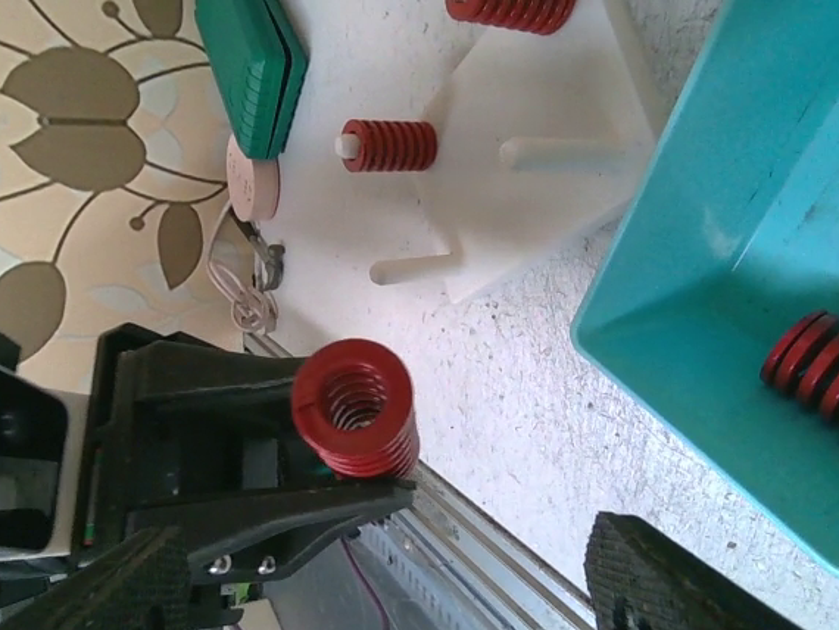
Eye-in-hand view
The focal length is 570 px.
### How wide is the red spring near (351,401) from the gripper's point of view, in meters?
0.031 meters.

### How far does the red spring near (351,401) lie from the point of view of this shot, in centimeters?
15.6 centimeters.

